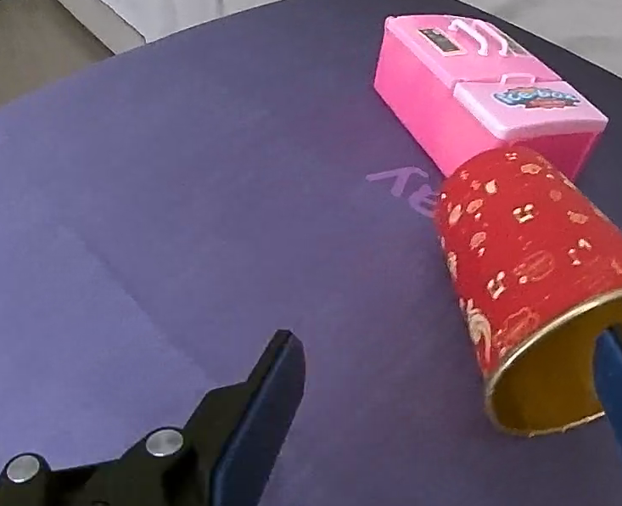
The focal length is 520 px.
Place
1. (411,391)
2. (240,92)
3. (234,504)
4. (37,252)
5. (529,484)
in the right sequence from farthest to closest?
(240,92), (37,252), (411,391), (529,484), (234,504)

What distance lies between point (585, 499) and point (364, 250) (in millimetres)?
121

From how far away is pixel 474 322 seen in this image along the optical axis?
0.461 ft

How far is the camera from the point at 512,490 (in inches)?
5.38

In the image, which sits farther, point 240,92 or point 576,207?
point 240,92

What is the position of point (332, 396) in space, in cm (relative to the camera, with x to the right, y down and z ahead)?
(0.5, 4.4, 15.7)

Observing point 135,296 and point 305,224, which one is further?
point 305,224

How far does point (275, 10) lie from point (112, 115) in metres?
0.168

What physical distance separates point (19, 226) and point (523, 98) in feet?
0.733

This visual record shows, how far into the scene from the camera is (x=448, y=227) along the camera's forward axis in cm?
17.1

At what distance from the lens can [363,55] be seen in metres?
0.314

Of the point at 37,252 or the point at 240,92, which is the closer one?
the point at 37,252

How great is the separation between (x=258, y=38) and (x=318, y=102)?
0.082 meters

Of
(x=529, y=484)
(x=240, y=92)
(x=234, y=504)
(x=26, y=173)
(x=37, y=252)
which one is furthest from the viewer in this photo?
(x=240, y=92)

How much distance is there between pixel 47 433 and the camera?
137 mm

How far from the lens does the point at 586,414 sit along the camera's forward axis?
0.477ft

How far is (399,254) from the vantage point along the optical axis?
7.89 inches

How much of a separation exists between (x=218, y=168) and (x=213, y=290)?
0.216 ft

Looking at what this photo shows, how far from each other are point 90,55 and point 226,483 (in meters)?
1.357

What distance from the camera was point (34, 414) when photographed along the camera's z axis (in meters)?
0.140

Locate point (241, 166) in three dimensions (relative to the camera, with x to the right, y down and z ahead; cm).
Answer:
(-3.1, -3.7, 22.5)

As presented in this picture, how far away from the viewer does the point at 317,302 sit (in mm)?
181

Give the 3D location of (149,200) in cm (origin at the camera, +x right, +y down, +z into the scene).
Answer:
(-6.7, -2.0, 20.5)
